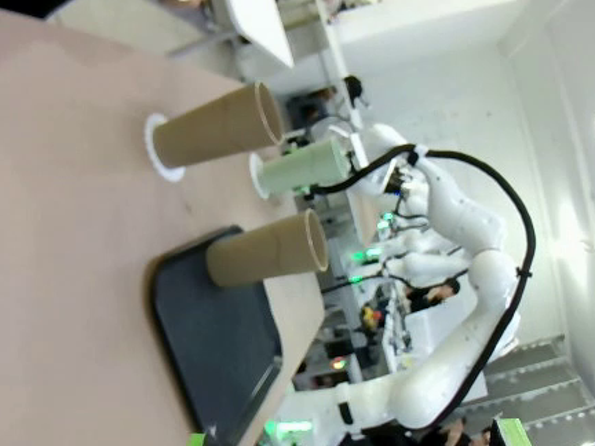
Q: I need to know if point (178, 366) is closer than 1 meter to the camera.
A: Yes
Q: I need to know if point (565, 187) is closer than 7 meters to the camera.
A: Yes
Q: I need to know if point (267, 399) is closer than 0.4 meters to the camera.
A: No
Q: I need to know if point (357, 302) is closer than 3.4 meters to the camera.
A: Yes
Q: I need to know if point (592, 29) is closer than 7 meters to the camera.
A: Yes
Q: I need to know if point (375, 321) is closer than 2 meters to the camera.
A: No
